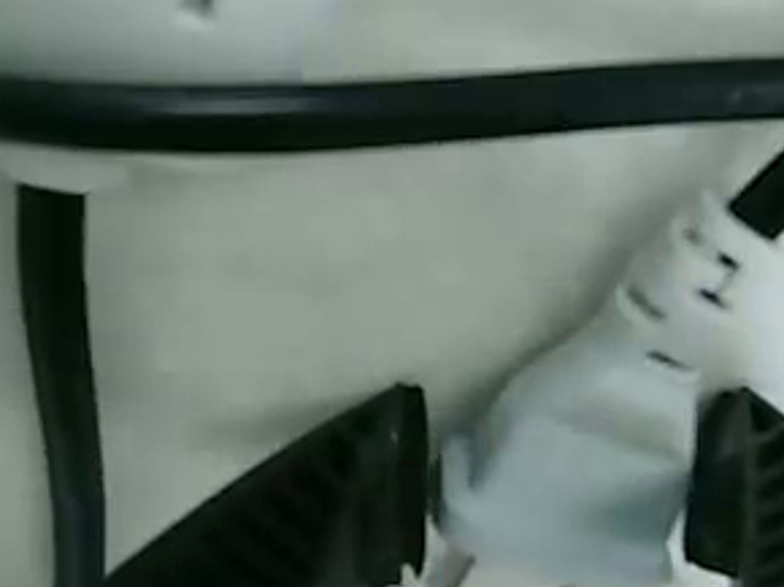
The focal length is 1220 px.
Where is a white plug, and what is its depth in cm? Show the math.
Pixel: (569, 477)
Edges: (523, 368), (676, 521)
Size in the image = √((676 - 523)² + (521 - 368)²) = 216 px
Actual size ≈ 2.0 cm
Depth = focal length × actual size / size in the image = 1220 × 2.0 / 216 = 11.3 cm
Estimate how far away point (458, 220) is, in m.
0.11
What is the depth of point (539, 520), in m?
0.12
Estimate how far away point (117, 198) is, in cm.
10.9
